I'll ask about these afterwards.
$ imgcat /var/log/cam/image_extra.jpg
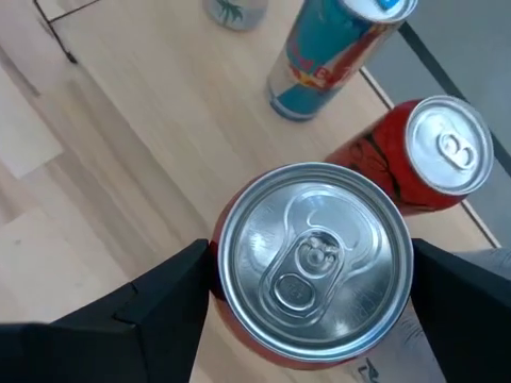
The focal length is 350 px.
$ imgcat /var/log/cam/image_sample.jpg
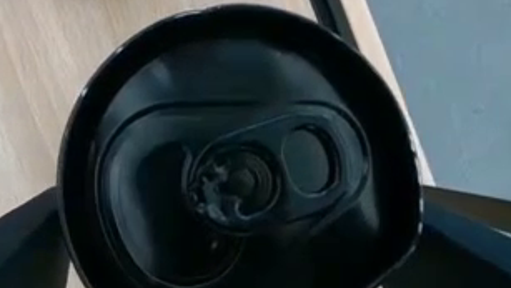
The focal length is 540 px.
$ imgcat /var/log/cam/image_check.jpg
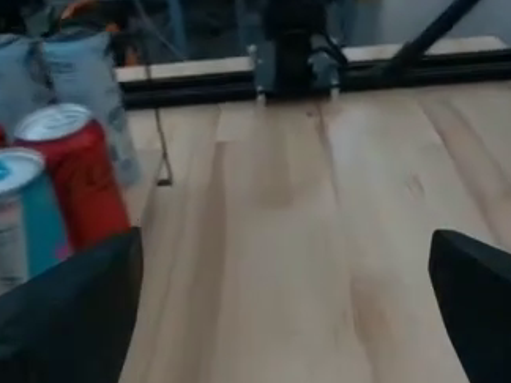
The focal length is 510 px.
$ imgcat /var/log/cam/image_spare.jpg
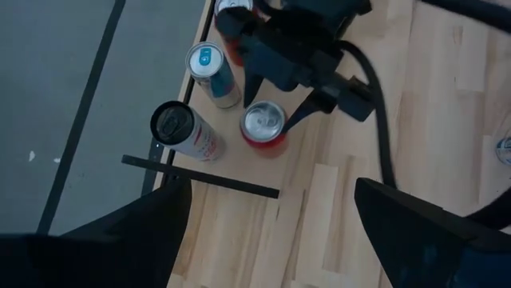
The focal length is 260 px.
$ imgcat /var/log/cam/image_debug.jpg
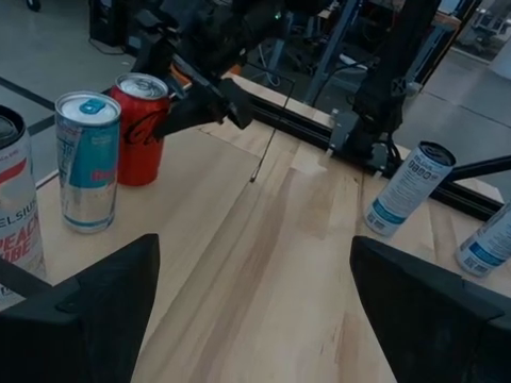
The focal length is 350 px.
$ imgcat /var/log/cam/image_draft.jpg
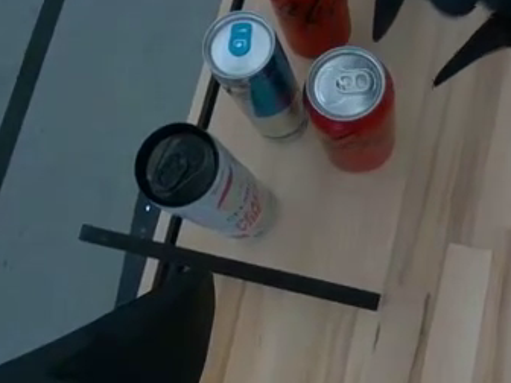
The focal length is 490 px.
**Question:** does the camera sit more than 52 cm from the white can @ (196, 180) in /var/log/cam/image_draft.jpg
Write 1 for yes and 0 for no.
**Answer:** 0

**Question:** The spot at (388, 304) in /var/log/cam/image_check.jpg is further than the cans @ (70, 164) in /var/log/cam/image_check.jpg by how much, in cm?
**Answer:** Taking the cans @ (70, 164) in /var/log/cam/image_check.jpg as the reference, the spot at (388, 304) in /var/log/cam/image_check.jpg is farther away by 6.0 cm.

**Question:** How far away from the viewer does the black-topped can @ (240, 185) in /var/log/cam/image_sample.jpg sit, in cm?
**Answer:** From the lens, the black-topped can @ (240, 185) in /var/log/cam/image_sample.jpg is about 8.2 cm away.

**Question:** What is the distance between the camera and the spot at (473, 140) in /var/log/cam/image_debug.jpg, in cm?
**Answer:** The estimated depth of the spot at (473, 140) in /var/log/cam/image_debug.jpg from the camera is 339.6 cm.

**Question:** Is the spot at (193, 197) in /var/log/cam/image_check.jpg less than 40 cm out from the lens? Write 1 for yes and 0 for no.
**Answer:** 0

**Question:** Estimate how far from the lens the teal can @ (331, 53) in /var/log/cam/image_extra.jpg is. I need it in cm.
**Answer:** The depth of the teal can @ (331, 53) in /var/log/cam/image_extra.jpg is 19.6 cm.

